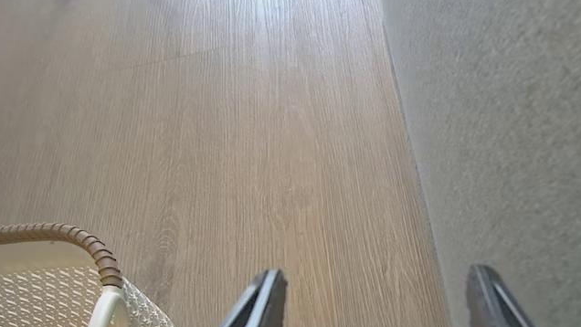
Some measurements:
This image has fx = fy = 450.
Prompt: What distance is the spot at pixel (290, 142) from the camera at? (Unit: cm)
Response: 49.9 cm

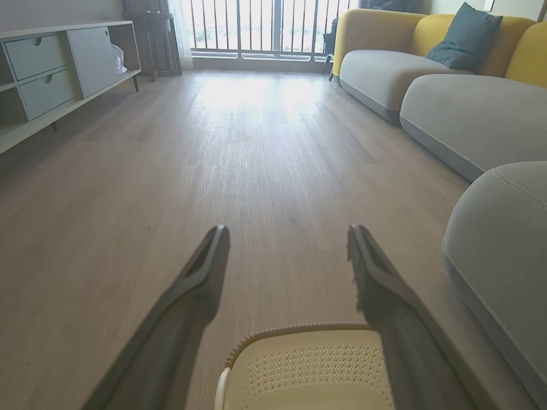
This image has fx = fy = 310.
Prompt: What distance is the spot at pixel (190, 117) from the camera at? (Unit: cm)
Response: 181.4 cm

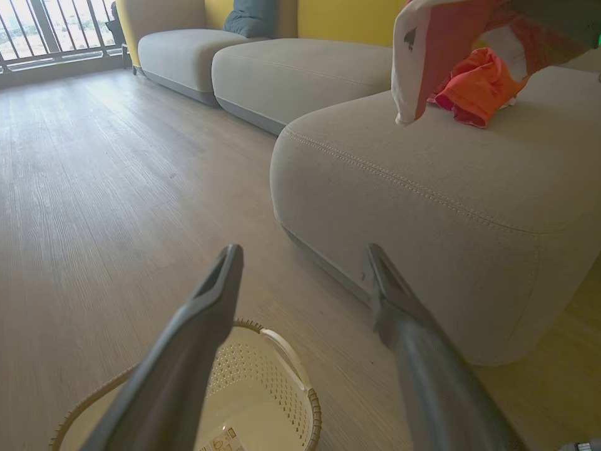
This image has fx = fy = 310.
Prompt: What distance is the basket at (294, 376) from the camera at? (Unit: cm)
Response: 40.9 cm

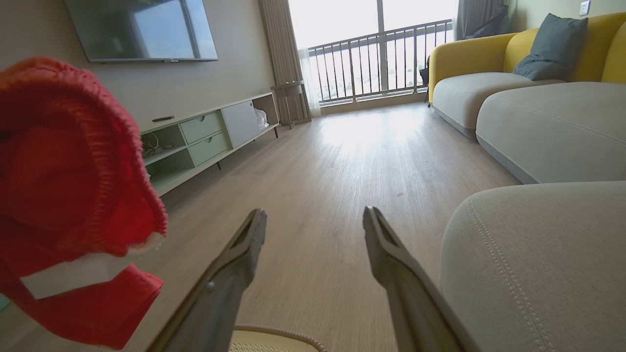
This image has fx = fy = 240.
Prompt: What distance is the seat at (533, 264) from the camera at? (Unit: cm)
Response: 27.5 cm

